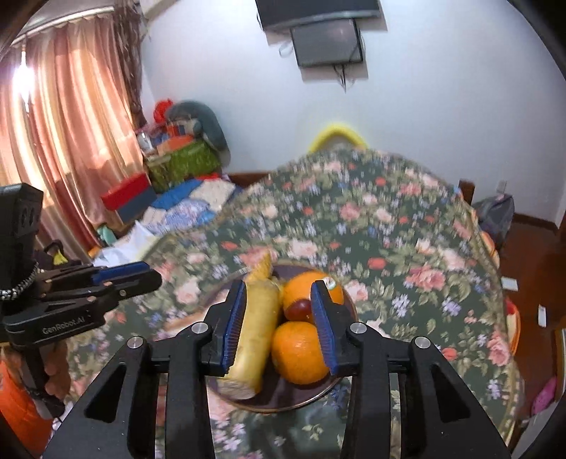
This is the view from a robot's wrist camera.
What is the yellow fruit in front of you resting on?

A dark round plate

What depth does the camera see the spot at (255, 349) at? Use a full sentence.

In this image, the depth of the spot at (255, 349) is roughly 15.8cm.

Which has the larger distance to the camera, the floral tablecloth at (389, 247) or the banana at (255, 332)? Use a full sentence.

For the floral tablecloth at (389, 247) versus the banana at (255, 332), the deeper object is the floral tablecloth.

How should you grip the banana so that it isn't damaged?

Gently around its middle, without squeezing hard

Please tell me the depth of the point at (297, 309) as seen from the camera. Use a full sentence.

Seen from the camera, the point at (297, 309) lies at a depth of 19.0cm.

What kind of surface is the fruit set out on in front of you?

A bed or table with a floral cover

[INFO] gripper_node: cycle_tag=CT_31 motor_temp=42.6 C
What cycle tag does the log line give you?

CT_31

